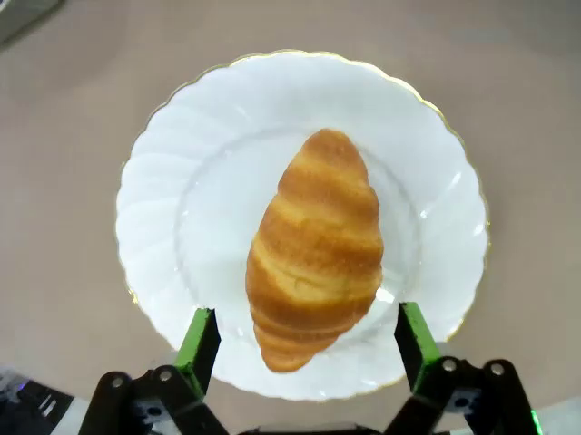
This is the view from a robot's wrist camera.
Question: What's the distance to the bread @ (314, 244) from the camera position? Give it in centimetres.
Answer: It's about 14.2 centimetres away.

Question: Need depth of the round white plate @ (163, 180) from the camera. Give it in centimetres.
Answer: Somewhere near 17.6 centimetres.

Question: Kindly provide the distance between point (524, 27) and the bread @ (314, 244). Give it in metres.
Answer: Estimated: 0.173 metres.

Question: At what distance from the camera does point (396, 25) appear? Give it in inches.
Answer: It's about 5.6 inches away.

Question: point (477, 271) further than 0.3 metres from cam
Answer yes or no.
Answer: no

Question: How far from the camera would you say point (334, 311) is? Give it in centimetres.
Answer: Somewhere near 14.8 centimetres.

